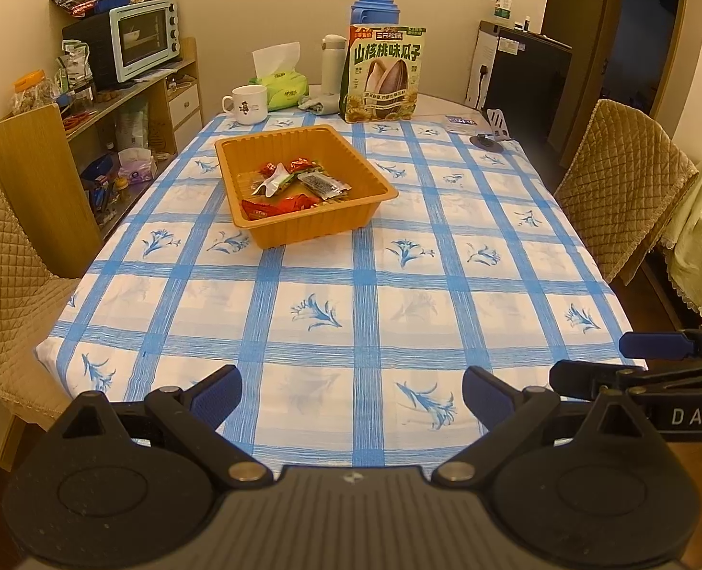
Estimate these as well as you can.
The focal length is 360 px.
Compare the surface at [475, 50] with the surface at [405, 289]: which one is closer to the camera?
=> the surface at [405, 289]
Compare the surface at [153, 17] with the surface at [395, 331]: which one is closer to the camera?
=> the surface at [395, 331]
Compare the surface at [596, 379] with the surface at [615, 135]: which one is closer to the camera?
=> the surface at [596, 379]
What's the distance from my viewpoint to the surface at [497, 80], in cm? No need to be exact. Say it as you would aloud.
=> one hundred two centimetres
